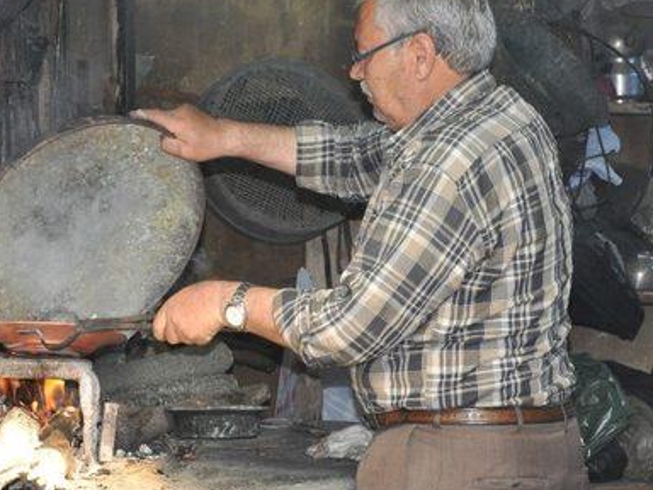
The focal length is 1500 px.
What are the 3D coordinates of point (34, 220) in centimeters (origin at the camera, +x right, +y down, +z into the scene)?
(-83, -7, 427)

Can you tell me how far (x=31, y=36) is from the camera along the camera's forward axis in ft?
17.5

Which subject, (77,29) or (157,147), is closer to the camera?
(157,147)

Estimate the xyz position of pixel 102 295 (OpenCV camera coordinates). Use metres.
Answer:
(-0.65, 0.14, 4.32)

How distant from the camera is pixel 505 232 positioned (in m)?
3.34

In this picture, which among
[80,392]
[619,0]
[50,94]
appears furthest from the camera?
[619,0]

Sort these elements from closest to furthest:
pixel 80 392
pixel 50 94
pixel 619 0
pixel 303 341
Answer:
pixel 303 341, pixel 80 392, pixel 50 94, pixel 619 0

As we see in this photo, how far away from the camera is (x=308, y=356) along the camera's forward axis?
10.9 feet

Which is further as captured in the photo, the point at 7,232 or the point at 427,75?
the point at 7,232

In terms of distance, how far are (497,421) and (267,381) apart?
3246 millimetres

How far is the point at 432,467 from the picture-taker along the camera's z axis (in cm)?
344

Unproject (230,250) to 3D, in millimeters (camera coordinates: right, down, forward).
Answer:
(-424, 26, 6612)

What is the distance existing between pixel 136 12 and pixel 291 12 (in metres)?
0.75

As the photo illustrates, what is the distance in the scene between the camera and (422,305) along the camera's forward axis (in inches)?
128

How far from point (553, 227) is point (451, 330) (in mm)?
353

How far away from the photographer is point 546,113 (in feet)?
19.9

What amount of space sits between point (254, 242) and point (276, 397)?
0.70 meters

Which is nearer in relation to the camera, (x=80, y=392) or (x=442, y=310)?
(x=442, y=310)

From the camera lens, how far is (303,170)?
13.9 feet

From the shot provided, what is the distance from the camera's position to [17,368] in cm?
401

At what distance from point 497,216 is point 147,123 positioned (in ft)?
4.00

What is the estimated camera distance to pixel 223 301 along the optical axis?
11.4 feet

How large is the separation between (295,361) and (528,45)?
5.29ft
